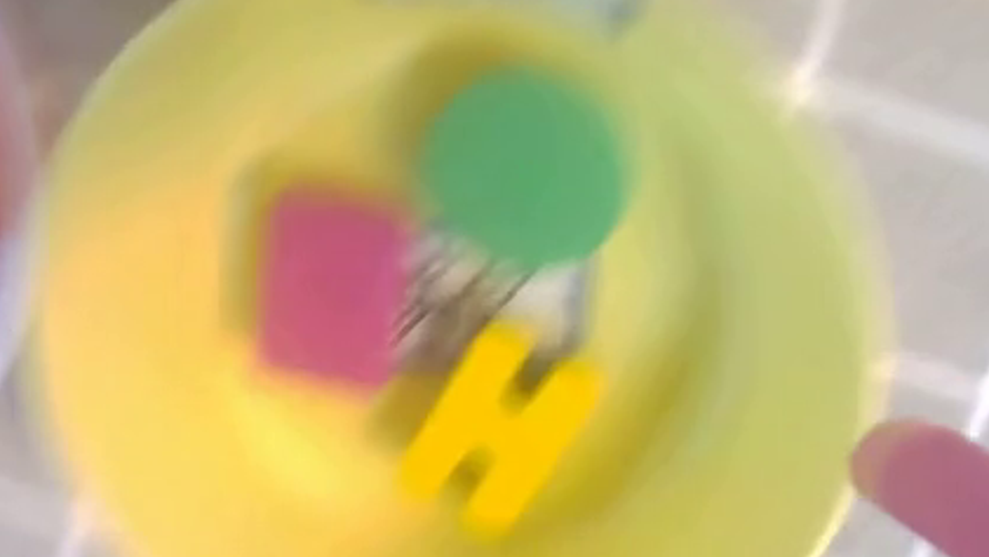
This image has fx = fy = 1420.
Looking through the camera, which side of the green disc does the magenta block at (334, 245) not sit on, left or right?

right

To make space for a caption beside the green disc, away from the magenta block at (334, 245), should the image be padded on the right or left edge?

right

Swinging the camera to the left, is the yellow bowl at (240, 482) lost from view earlier or later than the middle of the current shot?

later

Cutting the print down the middle and keeping only the left piece, would you still have most of the yellow bowl at (240, 482)?

yes

